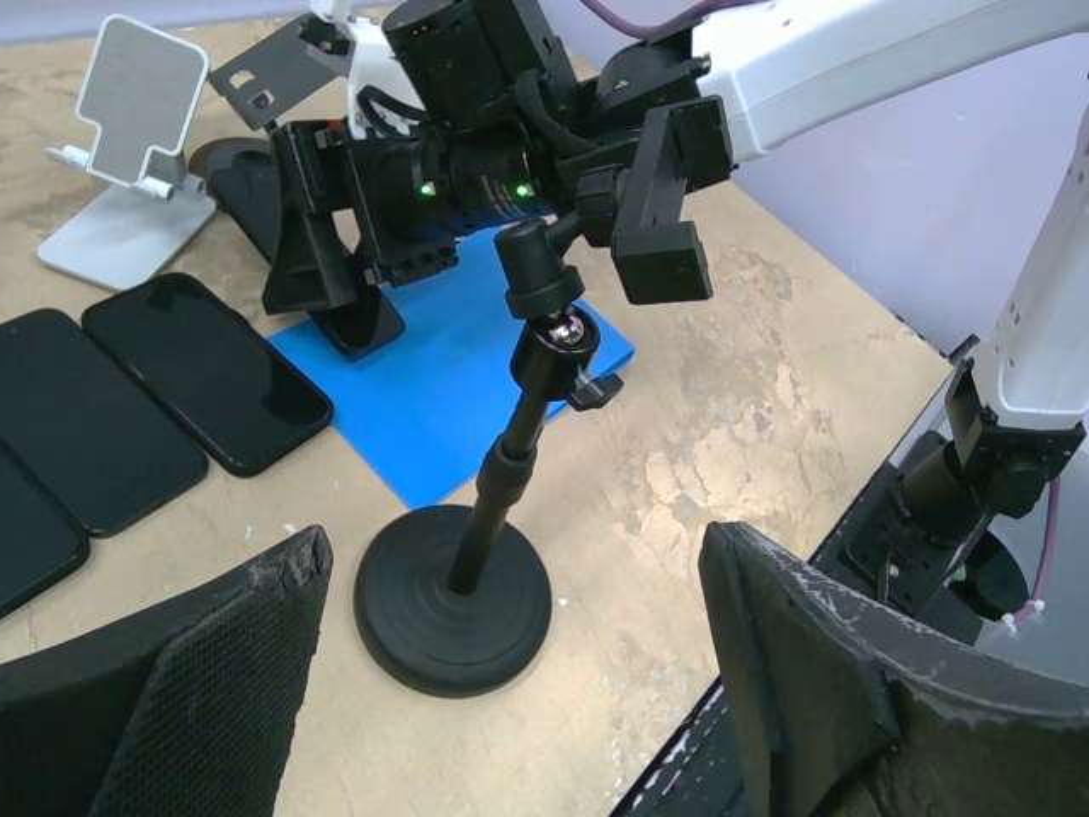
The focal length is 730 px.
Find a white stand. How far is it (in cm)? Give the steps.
Position in the image: (140, 222)
Edge pixels: (89, 281), (187, 43)
Apparent span = √((187 - 89)² + (281 - 43)²) = 257 px
Real span ≈ 15.9 cm
Depth = focal length × real span / apparent span = 730 × 15.9 / 257 = 45.2 cm
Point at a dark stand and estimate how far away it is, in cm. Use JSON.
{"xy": [455, 594], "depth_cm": 40.5}
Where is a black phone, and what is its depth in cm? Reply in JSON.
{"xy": [174, 336], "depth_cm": 44.9}
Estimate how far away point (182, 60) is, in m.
0.441
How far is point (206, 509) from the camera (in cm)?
40.1
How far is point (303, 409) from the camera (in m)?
0.449
